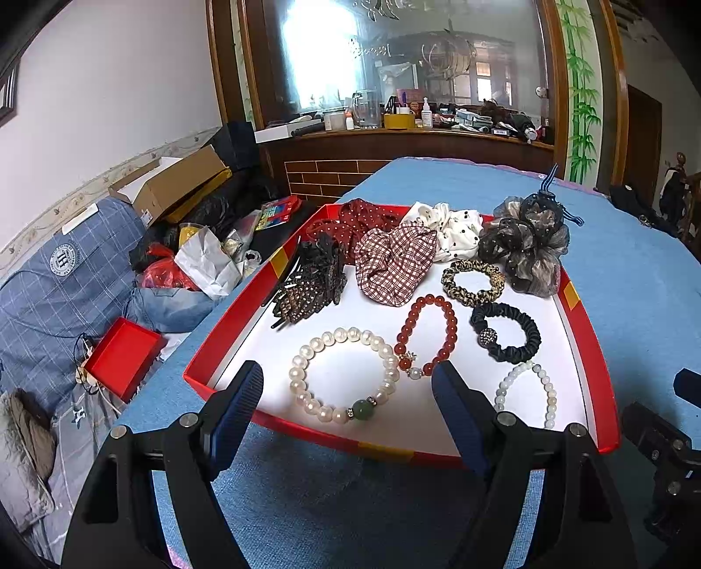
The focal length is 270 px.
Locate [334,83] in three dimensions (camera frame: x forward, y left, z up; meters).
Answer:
(0.945, 0.066, 0.949)

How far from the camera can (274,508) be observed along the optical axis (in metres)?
0.106

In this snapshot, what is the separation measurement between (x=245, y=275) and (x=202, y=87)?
120.2 cm

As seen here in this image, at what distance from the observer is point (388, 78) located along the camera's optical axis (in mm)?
833

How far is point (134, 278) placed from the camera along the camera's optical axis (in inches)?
31.32

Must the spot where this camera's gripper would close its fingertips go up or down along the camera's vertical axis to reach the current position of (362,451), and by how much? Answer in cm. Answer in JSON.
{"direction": "down", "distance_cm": 4.3}

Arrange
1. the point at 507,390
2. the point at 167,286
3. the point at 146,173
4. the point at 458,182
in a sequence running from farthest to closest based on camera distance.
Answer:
the point at 146,173
the point at 167,286
the point at 458,182
the point at 507,390

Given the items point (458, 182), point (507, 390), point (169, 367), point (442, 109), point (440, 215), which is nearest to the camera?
point (507, 390)

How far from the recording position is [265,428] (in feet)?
0.478

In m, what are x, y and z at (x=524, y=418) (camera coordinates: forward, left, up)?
(0.123, -0.106, -0.075)

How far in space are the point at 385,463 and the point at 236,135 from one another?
53.90 inches

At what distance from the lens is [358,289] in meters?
0.230

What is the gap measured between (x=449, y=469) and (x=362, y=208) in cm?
26.4

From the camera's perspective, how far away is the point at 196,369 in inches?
5.93

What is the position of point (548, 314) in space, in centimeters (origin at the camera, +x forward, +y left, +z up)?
(18.2, -17.0, -1.8)

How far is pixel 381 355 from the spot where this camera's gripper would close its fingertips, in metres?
0.047

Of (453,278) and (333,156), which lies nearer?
(453,278)

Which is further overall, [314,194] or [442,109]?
[314,194]

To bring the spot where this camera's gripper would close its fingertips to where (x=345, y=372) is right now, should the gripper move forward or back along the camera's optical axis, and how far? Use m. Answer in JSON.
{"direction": "forward", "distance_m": 0.037}

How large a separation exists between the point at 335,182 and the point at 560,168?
863 mm

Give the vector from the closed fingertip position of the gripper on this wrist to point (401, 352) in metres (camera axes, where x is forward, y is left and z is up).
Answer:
(0.043, -0.035, -0.005)

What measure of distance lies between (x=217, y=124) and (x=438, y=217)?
1.627 meters

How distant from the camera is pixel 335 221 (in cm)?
27.9

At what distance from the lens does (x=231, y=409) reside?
0.256 ft

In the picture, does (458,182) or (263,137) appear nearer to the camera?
(458,182)

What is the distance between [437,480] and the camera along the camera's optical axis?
111 mm

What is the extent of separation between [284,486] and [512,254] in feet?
0.800
